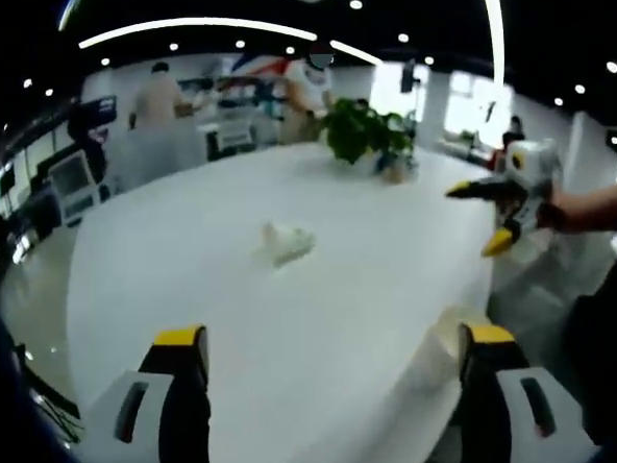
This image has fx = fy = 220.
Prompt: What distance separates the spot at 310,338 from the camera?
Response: About 284 mm.

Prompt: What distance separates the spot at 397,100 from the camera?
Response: About 4512 mm.

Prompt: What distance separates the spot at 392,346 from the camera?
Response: About 266 mm.

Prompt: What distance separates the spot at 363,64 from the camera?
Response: About 4617 mm.

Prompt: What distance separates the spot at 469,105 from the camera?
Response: About 3426 mm.

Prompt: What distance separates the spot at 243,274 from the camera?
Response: About 386 mm.

